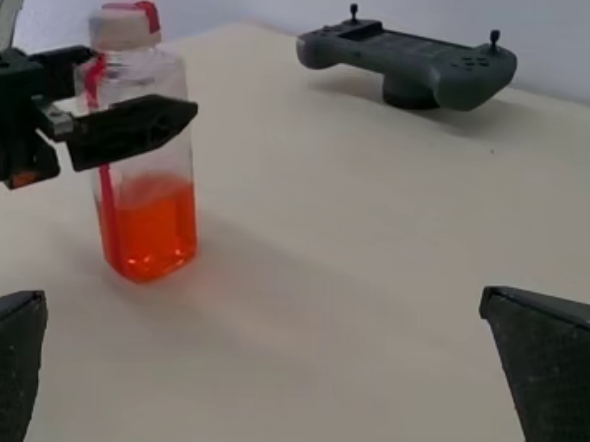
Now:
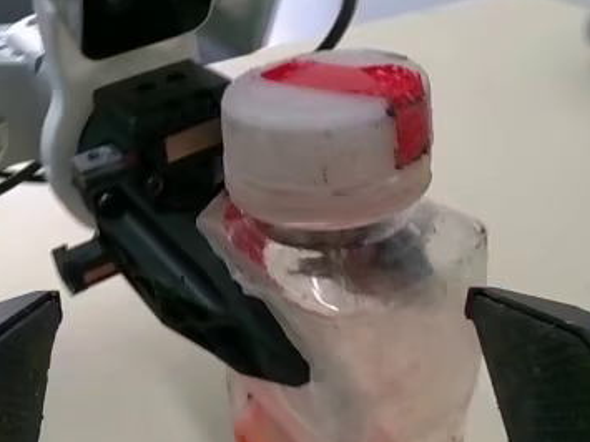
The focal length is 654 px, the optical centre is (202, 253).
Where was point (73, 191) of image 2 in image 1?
moved
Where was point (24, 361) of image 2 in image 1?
on the gripper
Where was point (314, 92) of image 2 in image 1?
moved
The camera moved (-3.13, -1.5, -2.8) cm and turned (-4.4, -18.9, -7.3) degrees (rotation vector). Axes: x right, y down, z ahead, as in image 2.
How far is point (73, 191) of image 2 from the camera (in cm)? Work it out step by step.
Match in image 1: it moved, so can't triangulate
Estimated depth: about 21.2 cm
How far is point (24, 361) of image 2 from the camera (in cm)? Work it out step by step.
Match in image 1: it moves with the camera, so can't triangulate
Estimated depth: about 8.6 cm
